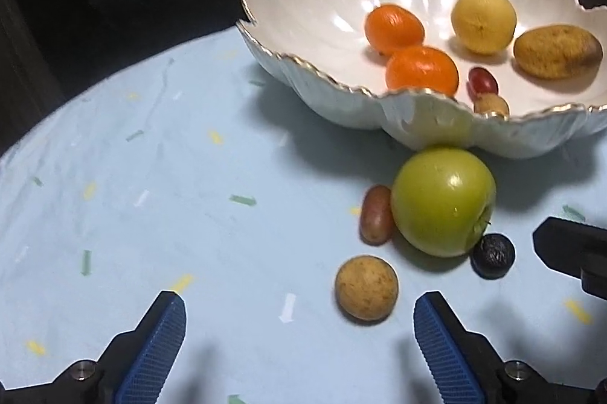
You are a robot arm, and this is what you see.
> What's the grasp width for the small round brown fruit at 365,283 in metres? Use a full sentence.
The span of the small round brown fruit at 365,283 from edge to edge is 0.026 meters.
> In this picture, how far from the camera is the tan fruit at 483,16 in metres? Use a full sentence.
From the viewpoint of this photo, the tan fruit at 483,16 is 0.226 meters away.
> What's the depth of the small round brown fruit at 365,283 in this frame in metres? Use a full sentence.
From where the picture was taken, the small round brown fruit at 365,283 is about 0.141 meters away.
